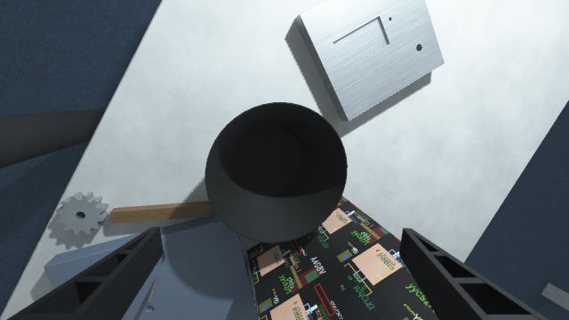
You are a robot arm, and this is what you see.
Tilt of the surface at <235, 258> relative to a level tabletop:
0°
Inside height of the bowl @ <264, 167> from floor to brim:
7 cm
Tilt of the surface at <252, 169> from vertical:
90°
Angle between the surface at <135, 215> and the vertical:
89°
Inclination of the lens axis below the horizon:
72°
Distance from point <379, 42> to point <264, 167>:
22 cm
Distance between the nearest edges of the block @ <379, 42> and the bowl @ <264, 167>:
6 cm
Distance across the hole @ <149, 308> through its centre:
1 cm
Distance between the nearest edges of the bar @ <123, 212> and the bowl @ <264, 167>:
4 cm
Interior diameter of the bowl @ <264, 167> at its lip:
15 cm
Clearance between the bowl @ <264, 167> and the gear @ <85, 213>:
14 cm
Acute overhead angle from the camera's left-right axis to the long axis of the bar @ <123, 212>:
0°
